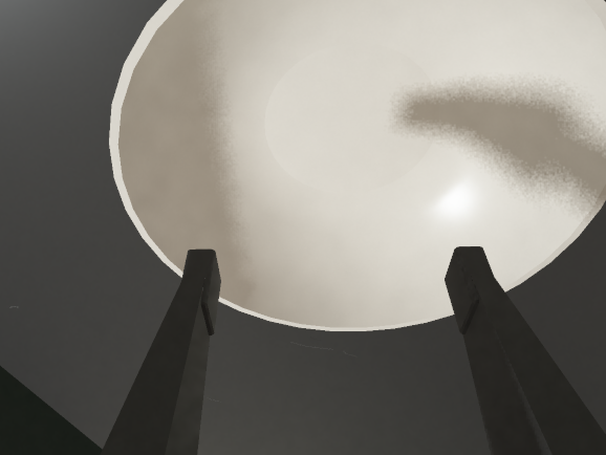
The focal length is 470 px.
Does the surface at <413, 381> appear closer to the camera than the surface at <323, 139> in this picture? No
I'm trying to tell which is farther from the camera, the bowl near <371, 121> or the surface at <12, 371>. I think the surface at <12, 371>.
Please compare the surface at <350, 387> and the surface at <397, 443> and say which is nearer to the camera. Going with the surface at <350, 387>.
Looking at this photo, is the surface at <159, 18> farther from the camera than the surface at <25, 343>? No
Tell me the distance between the bowl near <371, 121> and the surface at <25, 343>. Estimated: 29.0 centimeters.
what is distance between the surface at <413, 381> and the surface at <350, 387> roughly 4.7 centimeters
